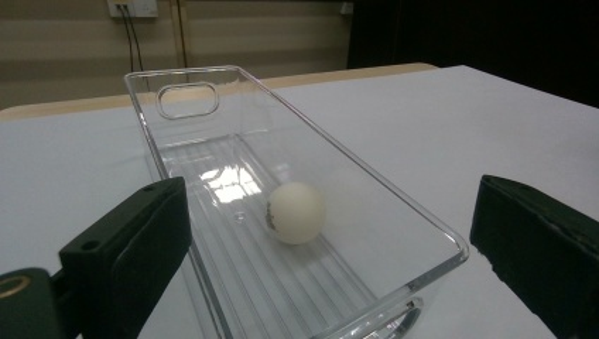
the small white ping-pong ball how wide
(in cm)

approx. 3.6 cm

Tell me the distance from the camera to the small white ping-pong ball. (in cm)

approx. 18.9 cm

